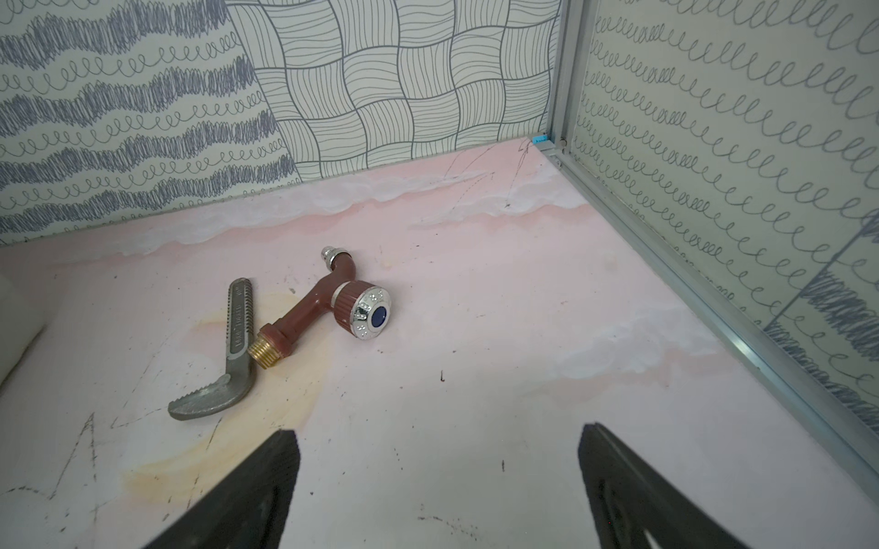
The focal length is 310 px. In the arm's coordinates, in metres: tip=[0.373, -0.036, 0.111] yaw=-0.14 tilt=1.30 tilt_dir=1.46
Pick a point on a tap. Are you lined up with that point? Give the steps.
Tap: pixel (333, 304)
Spot straight below the gripper: (455, 519)
Offset right in the image ≈ -0.085 m
Offset up in the image ≈ 0.117 m
Image right, in the arm's axes = (cos(yaw), sin(yaw)) = (cos(-0.14), sin(-0.14)) = (0.990, -0.140)
Image up, in the arm's axes = (-sin(yaw), cos(yaw)) = (0.140, 0.990)
Move = offset right × image right + offset up × image up = -0.085 × (0.990, -0.140) + 0.117 × (0.140, 0.990) = (-0.068, 0.128) m
Goal = tip + move = (0.373, -0.036) + (-0.068, 0.128) = (0.305, 0.092) m
Distance to move = √((-0.068)² + 0.128²) = 0.145 m
Lined up (within 0.02 m)? 0.145 ≥ 0.02, so no
